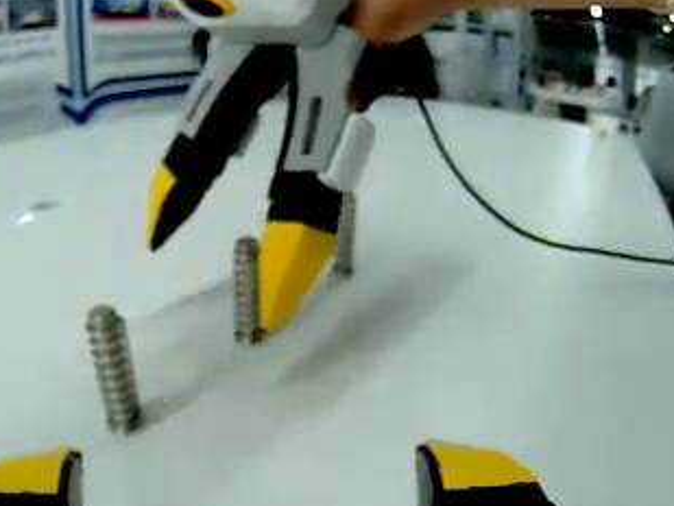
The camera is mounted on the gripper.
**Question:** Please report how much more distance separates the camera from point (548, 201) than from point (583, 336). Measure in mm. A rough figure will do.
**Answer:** Just about 263 millimeters.

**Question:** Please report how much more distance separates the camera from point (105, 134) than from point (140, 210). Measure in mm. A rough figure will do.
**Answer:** Just about 427 millimeters.

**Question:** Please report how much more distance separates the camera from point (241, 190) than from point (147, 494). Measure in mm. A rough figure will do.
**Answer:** Just about 347 millimeters.

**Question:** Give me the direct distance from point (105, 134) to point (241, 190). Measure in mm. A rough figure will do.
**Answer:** I'd say 546 millimeters.

